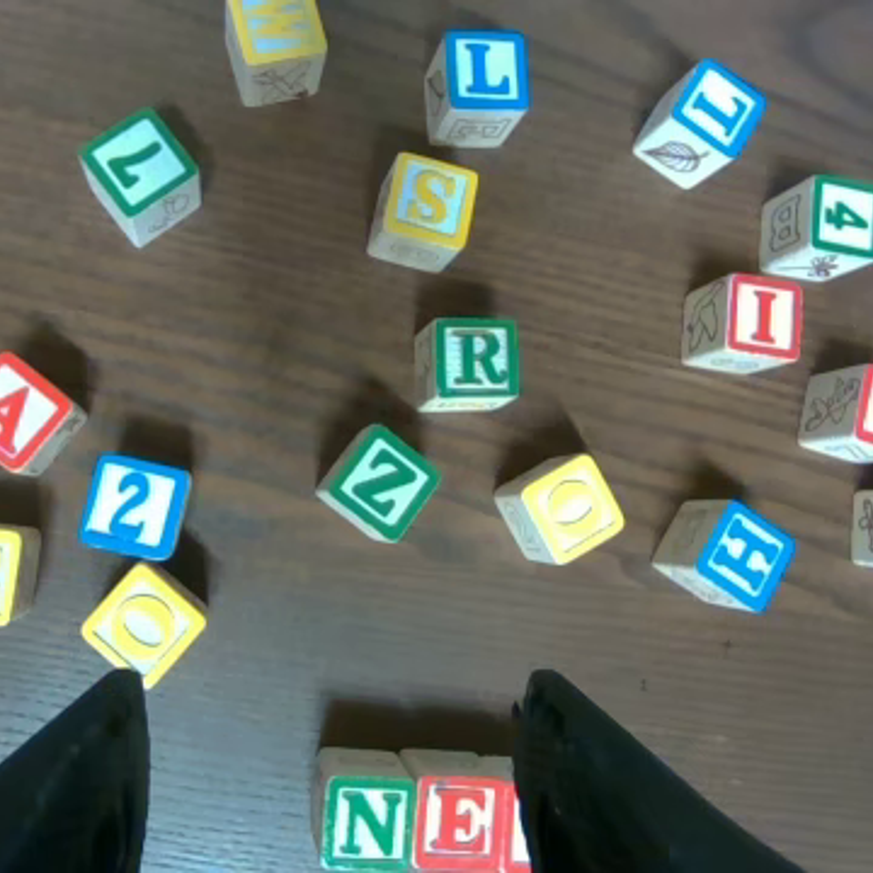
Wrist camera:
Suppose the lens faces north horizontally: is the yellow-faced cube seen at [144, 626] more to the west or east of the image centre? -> west
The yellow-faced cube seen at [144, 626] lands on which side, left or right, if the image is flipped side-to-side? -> right
